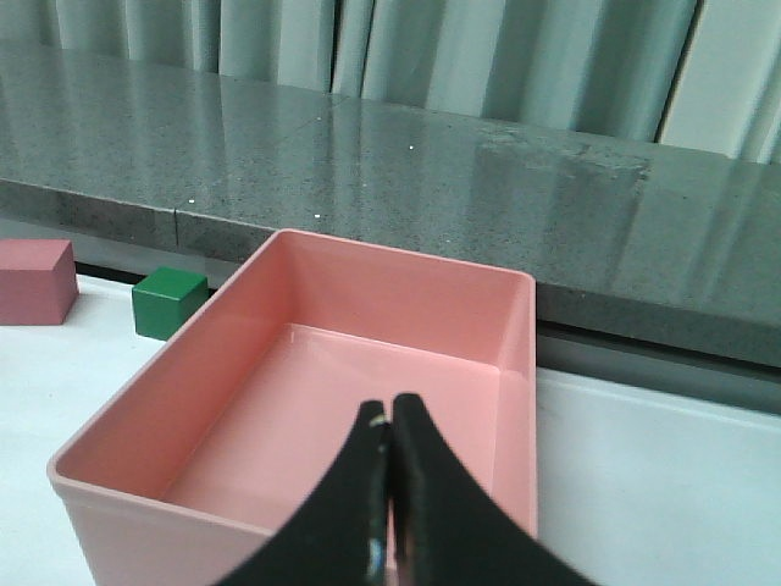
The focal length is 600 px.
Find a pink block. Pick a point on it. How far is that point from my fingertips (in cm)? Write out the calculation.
Where the fingertips would meet: at (398, 442), depth ≈ 11.7 cm
Pink block: at (39, 289), depth ≈ 55.3 cm
Forward = object depth - fingertip depth = 55.3 - 11.7 = 43.6 cm
Right of the fingertips ≈ -32.7 cm
Down from the fingertips ≈ -2.3 cm
Distance = √(forward² + right² + down²) = √(43.6² + (-32.7)² + (-2.3)²) = 54.5 cm
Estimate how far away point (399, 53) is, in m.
0.970
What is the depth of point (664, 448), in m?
0.495
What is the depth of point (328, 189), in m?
0.672
